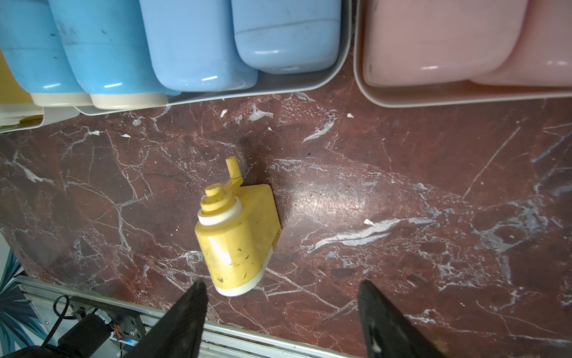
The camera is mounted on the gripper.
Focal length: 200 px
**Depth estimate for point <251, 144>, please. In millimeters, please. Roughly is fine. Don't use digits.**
two hundred ten millimetres

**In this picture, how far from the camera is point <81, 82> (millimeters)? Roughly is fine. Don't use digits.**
one hundred thirty-three millimetres

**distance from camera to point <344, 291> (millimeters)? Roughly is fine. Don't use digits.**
two hundred forty-one millimetres

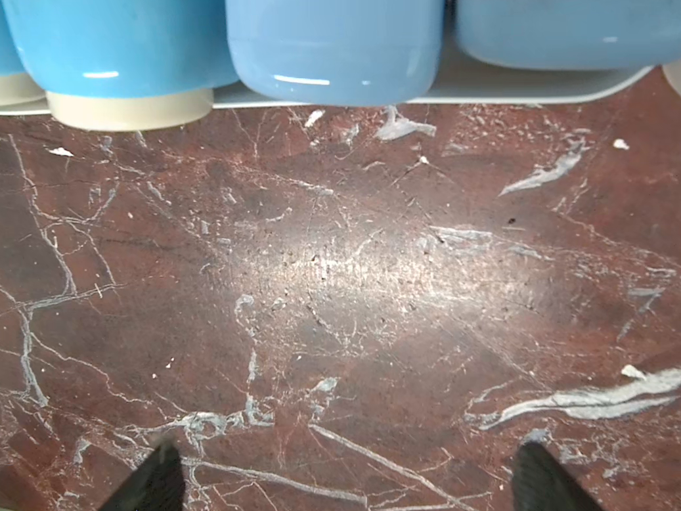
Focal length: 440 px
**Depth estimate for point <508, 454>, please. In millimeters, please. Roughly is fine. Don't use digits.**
two hundred forty-five millimetres

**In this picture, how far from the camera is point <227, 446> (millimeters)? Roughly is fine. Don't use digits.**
two hundred ninety-nine millimetres

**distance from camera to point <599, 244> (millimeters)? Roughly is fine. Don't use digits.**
one hundred eighty-five millimetres

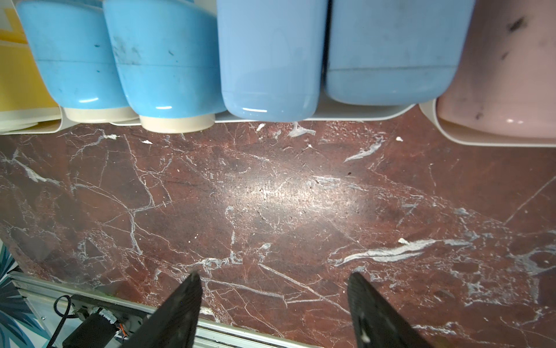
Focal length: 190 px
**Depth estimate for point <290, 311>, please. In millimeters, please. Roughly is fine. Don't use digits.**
two hundred seventy-nine millimetres

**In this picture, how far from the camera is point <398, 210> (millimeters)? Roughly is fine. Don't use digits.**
one hundred eighty-nine millimetres

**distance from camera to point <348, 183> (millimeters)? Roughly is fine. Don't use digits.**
one hundred ninety-one millimetres

